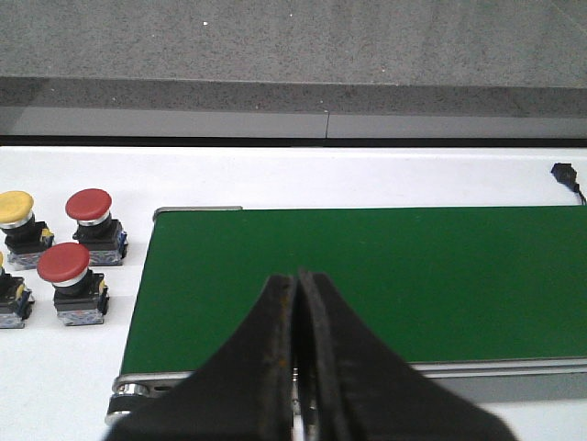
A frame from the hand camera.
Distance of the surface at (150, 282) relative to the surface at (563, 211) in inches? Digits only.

14.7

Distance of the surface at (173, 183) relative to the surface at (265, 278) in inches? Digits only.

9.0

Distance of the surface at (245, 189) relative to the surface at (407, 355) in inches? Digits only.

11.1

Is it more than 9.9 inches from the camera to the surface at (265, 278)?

Yes

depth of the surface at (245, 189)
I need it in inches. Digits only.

20.9

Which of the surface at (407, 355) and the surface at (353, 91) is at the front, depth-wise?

surface at (407, 355)

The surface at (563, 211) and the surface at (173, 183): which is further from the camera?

surface at (173, 183)

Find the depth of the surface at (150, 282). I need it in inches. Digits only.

13.9

